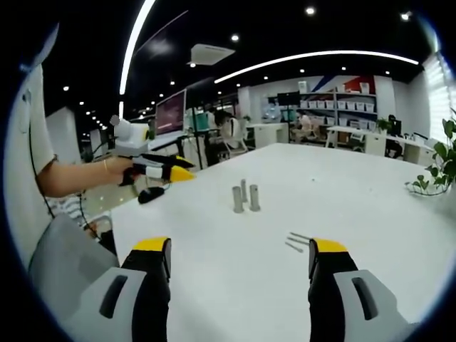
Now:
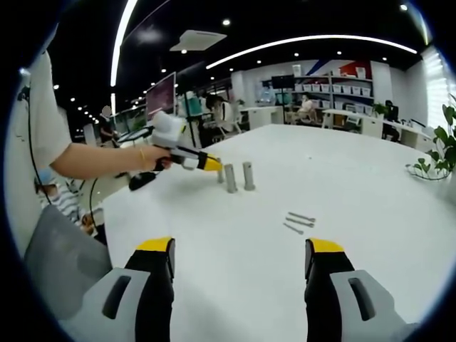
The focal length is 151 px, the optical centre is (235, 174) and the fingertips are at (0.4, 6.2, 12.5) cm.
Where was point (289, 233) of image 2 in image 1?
[290, 252]
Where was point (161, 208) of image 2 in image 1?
[170, 223]
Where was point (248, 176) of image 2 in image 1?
[254, 198]
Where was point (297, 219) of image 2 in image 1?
[298, 239]
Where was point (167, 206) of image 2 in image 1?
[175, 221]
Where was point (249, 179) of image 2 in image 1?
[255, 201]
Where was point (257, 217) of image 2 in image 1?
[261, 236]
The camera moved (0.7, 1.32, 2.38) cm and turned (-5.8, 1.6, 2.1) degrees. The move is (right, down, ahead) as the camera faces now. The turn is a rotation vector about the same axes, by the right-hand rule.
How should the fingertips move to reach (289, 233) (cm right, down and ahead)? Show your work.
Match in image 1: (290, 252)
Lens distortion: too large to triangulate
Estimated depth ≈ 21.5 cm
Right of the camera ≈ 8.5 cm
Down from the camera ≈ 9.4 cm
Offset = (right, down, depth) - fingertips = (8.5, 9.4, 21.5) - (0.4, 6.2, 12.5) = (8.1, 3.2, 9.0) cm
Between the fingers? no
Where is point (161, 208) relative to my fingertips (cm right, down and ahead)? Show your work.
Match in image 1: (170, 223)
Lens distortion: small
Corrected for the turn = (170, 223) rotated by (5.8, -1.6, -2.1) degrees = (168, 209)
Disparity in x = 168 - 161 = 7 px, too small to triangulate
Estimated depth ≈ 31.8 cm
Right of the camera ≈ -17.4 cm
Down from the camera ≈ 8.0 cm
Offset = (right, down, depth) - fingertips = (-17.4, 8.0, 31.8) - (0.4, 6.2, 12.5) = (-17.8, 1.8, 19.3) cm
Between the fingers? no
